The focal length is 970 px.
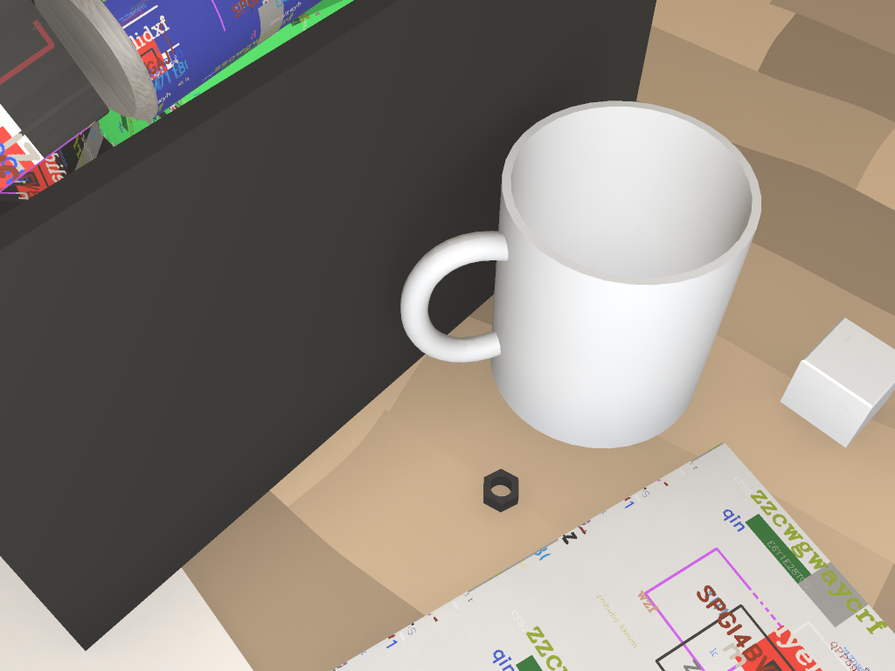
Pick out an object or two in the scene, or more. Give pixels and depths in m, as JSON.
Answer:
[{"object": "cube", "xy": [842, 382], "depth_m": 0.358}, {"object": "mug", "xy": [612, 219], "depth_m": 0.390}]

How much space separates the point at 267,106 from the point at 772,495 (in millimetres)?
237

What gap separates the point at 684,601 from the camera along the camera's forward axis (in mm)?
325

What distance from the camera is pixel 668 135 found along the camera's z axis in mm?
349

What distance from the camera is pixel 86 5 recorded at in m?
0.272

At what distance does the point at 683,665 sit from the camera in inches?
12.29

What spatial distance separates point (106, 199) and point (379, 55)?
88 millimetres

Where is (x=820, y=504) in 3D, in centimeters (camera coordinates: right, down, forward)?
(13.9, 6.3, 36.1)

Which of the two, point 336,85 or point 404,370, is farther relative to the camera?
point 404,370

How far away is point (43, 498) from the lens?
26.3 cm

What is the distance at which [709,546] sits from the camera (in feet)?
1.104

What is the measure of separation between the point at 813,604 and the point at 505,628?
0.104 m

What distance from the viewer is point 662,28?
0.533 m

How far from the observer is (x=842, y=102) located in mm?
496

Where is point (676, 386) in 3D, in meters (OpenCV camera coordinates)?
(0.084, 0.019, 0.352)

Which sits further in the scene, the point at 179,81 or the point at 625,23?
the point at 625,23

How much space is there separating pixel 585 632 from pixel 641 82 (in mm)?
302

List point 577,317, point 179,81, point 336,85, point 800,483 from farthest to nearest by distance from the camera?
point 800,483 → point 577,317 → point 179,81 → point 336,85
